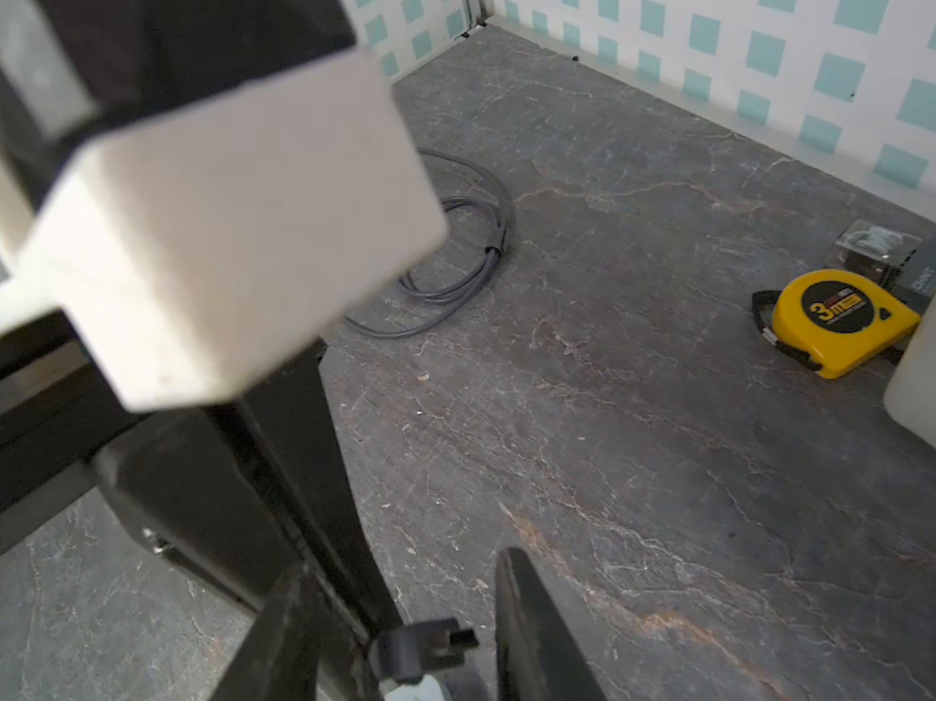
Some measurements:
**Question:** How far is the yellow tape measure at (841, 319) beyond where the jaws currently end, along the gripper axis in mm? A rough figure will do.
**Answer:** 211 millimeters in the pointing direction.

**Question:** What lateral offset separates the yellow tape measure at (841, 319) from the gripper's fingertips in mm? A rough figure will do.
**Answer:** It comes to 256 millimeters right.

